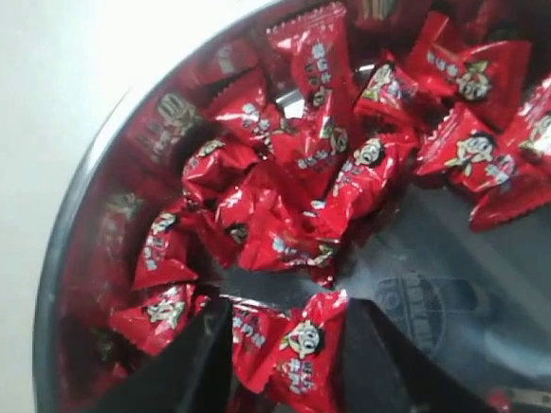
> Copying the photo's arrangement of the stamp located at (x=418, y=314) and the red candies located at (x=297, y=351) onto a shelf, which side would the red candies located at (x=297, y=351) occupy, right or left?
Left
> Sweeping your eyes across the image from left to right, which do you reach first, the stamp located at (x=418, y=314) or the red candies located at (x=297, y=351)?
The red candies
